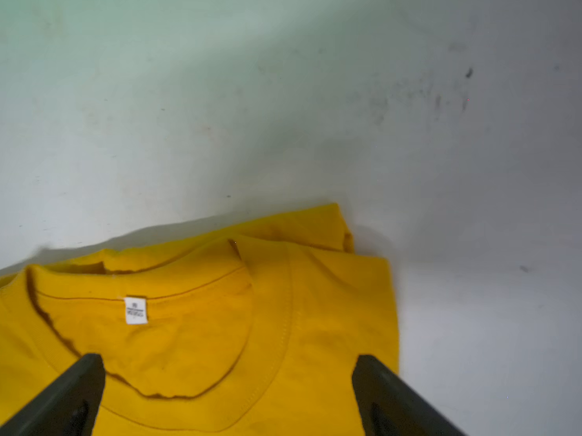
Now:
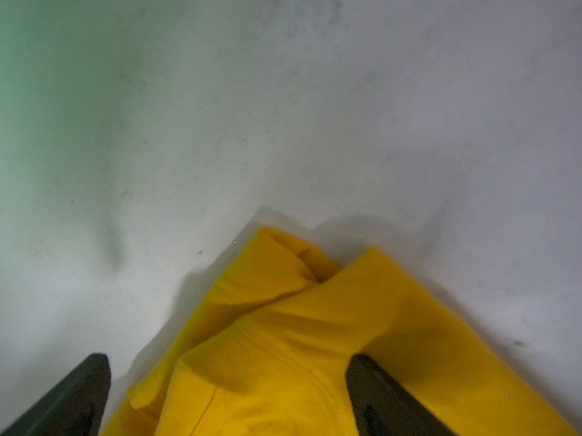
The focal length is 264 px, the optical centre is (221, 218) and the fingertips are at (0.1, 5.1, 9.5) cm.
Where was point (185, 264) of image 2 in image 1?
[211, 199]
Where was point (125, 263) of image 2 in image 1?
[165, 174]
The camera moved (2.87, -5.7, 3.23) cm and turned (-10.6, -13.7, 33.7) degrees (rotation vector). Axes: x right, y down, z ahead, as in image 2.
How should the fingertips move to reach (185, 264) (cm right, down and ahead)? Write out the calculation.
Match in image 1: (211, 199)
Lens distortion: small
Without the rotation = (211, 199) rotated by (10.6, 13.7, -33.7) degrees = (248, 141)
Shift in y = 141 - 264 = -123 px
Pixels from centre = 141 - 218 = -77 px
Depth = (focal length * move down - pixels from centre * move ahead) / shift = (264 * (-5.7) - (-77) * 3.23) / (-123) = (-1504.8 - (-248.71)) / (-123) = -1256.09 / (-123) = 10.2 cm
Right of the camera = (x - centre x) * depth / focal length = (185 - 221) * 10.2 / 264 = -1.4 cm
Down from the camera = (y - centre y) * depth / focal length = (264 - 218) * 10.2 / 264 = 1.8 cm
Offset = (right, down, depth) - fingertips = (-1.4, 1.8, 10.2) - (0.1, 5.1, 9.5) = (-1.5, -3.3, 0.7) cm
Between the fingers? no
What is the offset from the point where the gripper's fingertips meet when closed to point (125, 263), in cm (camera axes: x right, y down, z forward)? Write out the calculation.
Match in image 1: (165, 174)
Lens distortion: small
Without the rotation = (165, 174) rotated by (10.6, 13.7, -33.7) degrees = (196, 148)
Shift in y = 148 - 263 = -115 px
Pixels from centre = 148 - 218 = -70 px
Depth = (focal length * move down - pixels from centre * move ahead) / shift = (264 * (-5.7) - (-70) * 3.23) / (-115) = (-1504.8 - (-226.1)) / (-115) = -1278.7 / (-115) = 11.1 cm
Right of the camera ~ -4.0 cm
Down from the camera ~ 1.7 cm
Offset = (right, down, depth) - fingertips = (-4.0, 1.7, 11.1) - (0.1, 5.1, 9.5) = (-4.1, -3.4, 1.6) cm
Between the fingers? no
